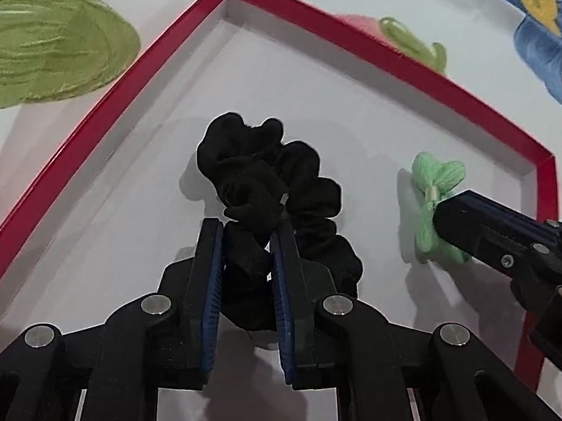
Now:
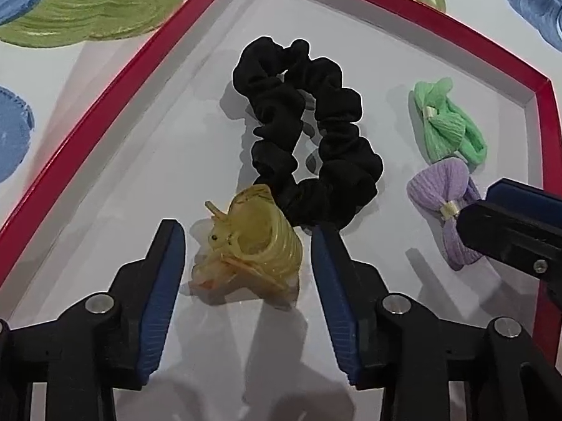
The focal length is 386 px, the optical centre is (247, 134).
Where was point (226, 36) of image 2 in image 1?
[188, 92]
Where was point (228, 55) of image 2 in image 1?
[191, 124]
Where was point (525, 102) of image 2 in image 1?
[522, 174]
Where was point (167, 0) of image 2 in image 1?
[121, 47]
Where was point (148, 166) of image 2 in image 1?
[85, 264]
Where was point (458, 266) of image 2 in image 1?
hidden
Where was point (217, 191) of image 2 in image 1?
hidden
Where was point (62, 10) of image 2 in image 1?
[0, 61]
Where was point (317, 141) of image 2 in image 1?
hidden
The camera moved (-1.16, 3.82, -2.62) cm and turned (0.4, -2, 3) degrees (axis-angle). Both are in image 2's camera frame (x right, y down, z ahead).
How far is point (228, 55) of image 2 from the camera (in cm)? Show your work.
Match in image 1: (191, 124)
Lens distortion: small
Without the rotation = (191, 124) rotated by (-0.4, 2, -3) degrees = (204, 129)
Shift in y = 129 - 55 = 74 px
Pixels from centre = 129 - 134 = -5 px
Depth = (focal length * move down - pixels from centre * move ahead) / shift = (386 * 3.82 - (-5) * (-2.62)) / 74 = (1474.52 - 13.1) / 74 = 1461.42 / 74 = 19.7 cm
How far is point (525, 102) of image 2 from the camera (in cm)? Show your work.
Match in image 1: (522, 174)
Lens distortion: too large to triangulate
Depth by eye ~ 21.0 cm
